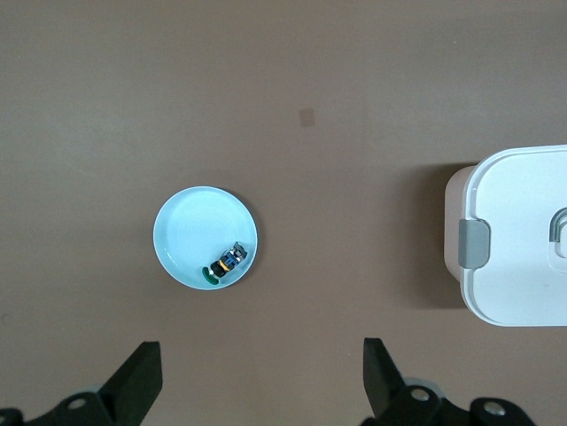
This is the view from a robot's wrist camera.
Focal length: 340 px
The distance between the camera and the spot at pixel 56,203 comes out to 0.62 m.
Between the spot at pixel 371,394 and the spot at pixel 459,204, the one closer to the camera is the spot at pixel 371,394.
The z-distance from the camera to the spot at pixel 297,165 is 0.59 m.
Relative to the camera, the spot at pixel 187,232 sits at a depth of 0.62 m.
